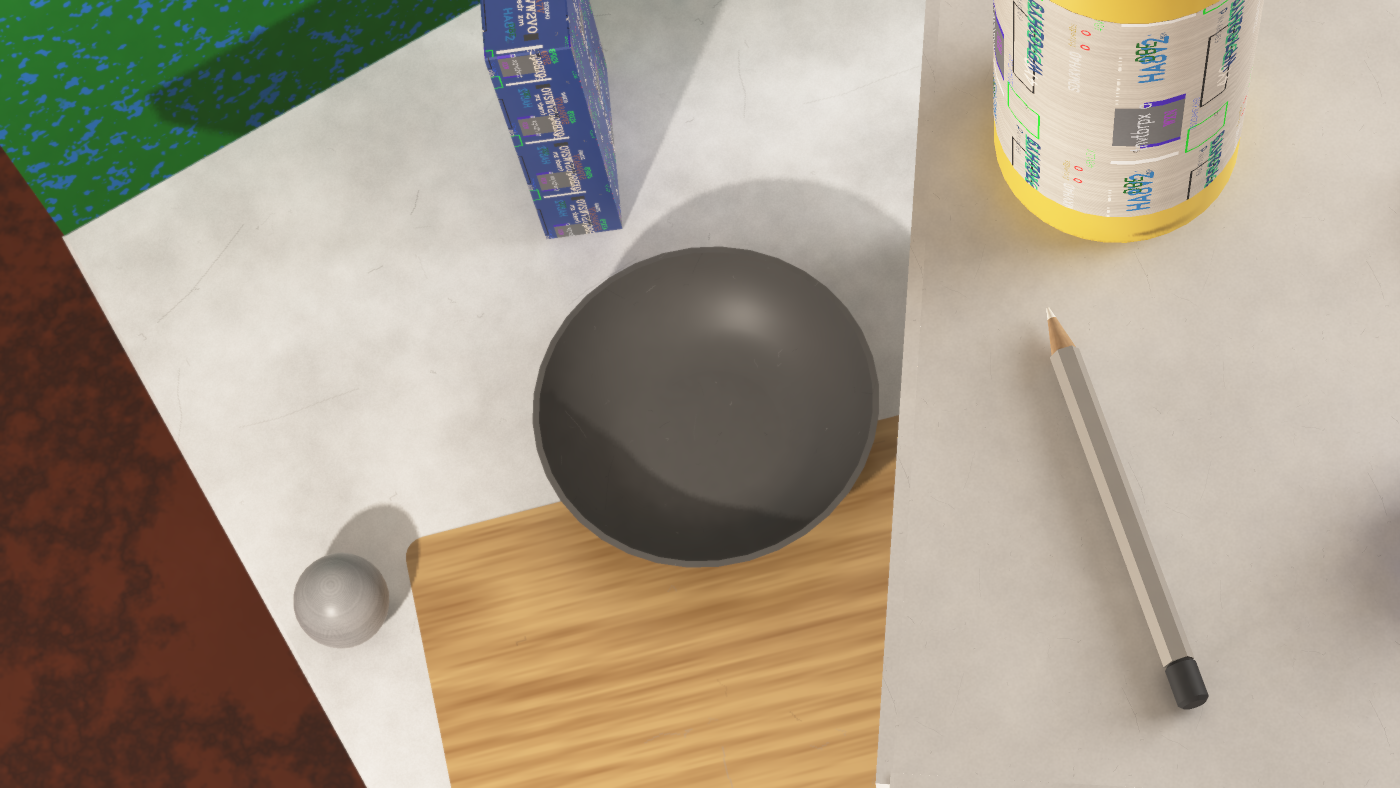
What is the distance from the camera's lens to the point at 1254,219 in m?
0.707

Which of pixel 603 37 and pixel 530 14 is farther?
pixel 603 37

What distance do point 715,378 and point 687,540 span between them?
86 mm

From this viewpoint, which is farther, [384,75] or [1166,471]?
[384,75]

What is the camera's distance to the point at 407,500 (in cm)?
127.0

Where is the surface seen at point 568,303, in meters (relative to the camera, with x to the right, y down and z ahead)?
(-0.064, -0.044, 1.303)

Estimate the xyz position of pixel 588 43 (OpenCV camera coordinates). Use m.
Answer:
(-0.052, -0.163, 1.256)

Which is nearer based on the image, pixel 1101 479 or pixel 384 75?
pixel 1101 479

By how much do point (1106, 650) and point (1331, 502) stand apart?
0.225 ft

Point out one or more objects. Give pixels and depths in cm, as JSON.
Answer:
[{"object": "box", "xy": [556, 109], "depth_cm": 120.3}, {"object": "bowl", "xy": [705, 407], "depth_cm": 126.8}]

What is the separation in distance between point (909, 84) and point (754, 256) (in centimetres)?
14.0

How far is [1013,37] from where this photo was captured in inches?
25.37

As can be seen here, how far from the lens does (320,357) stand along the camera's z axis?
1.305 m

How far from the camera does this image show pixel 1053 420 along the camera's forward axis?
690mm

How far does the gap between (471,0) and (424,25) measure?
0.032m

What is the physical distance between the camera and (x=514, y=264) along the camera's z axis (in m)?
1.314

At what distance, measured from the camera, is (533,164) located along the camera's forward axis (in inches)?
49.10

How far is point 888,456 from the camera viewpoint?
49.35 inches
